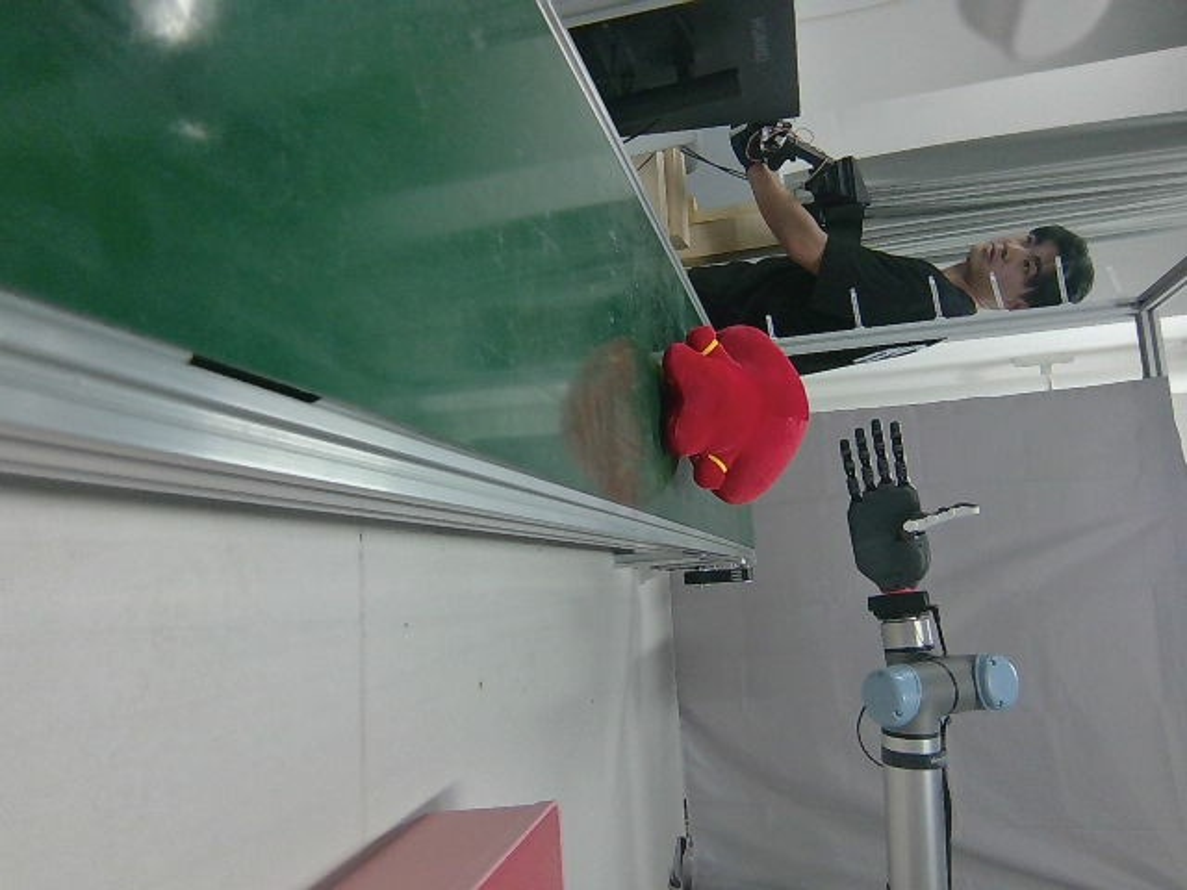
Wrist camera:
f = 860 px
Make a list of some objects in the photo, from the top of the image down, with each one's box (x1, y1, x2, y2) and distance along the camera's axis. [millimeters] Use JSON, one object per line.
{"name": "black monitor", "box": [569, 0, 799, 137], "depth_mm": 1228}
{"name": "red plush toy", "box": [662, 326, 809, 504], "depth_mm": 729}
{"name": "gray curtain", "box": [673, 380, 1187, 890], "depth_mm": 1530}
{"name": "pink box", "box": [330, 801, 564, 890], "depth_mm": 562}

